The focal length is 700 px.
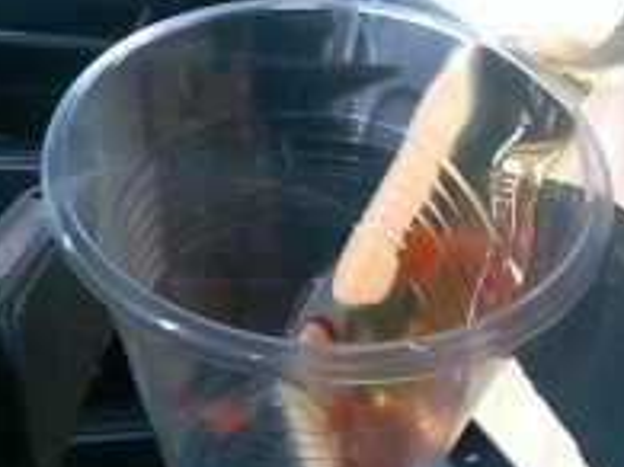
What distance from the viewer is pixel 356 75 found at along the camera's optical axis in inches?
4.81

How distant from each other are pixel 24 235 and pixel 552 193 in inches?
2.69

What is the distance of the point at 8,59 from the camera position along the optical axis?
1.570 meters

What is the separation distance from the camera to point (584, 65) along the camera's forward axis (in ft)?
0.622

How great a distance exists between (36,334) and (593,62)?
163 mm

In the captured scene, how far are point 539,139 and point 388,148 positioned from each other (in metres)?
0.036

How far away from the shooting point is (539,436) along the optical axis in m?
0.420

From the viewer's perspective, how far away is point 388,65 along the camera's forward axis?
0.119 metres

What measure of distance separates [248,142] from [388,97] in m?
0.027

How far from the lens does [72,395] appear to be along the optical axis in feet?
0.290

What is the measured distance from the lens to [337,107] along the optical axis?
128mm

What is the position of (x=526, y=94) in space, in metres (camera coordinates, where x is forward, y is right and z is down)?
(0.100, 0.030, -0.020)

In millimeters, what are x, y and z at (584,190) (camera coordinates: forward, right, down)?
(88, 33, -5)

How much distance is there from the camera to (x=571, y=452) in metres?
0.396

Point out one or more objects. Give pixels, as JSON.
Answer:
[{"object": "clear plastic cup", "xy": [318, 299]}]
